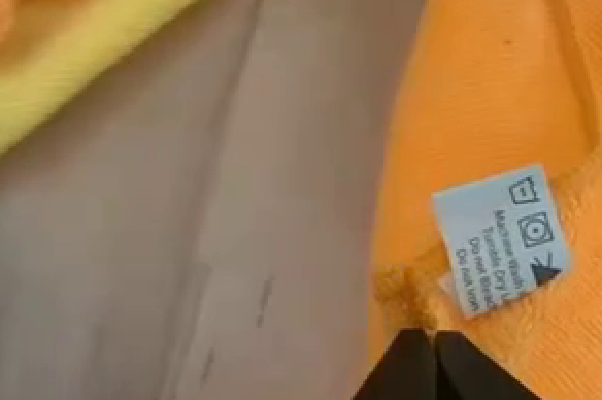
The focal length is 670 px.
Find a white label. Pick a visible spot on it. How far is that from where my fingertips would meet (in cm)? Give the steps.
Where the fingertips would meet: at (446, 358), depth ~ 10.9 cm
White label: at (502, 240), depth ~ 12.4 cm
Ahead = object depth - fingertip depth = 12.4 - 10.9 = 1.5 cm
Right of the fingertips ~ 1.2 cm
Down from the fingertips ~ -1.9 cm
Distance = sqrt(ahead**2 + right**2 + down**2) = sqrt(1.5**2 + 1.2**2 + (-1.9)**2) = 2.7 cm
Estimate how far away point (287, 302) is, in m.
0.177
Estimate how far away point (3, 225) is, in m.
0.173
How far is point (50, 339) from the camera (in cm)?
16.7
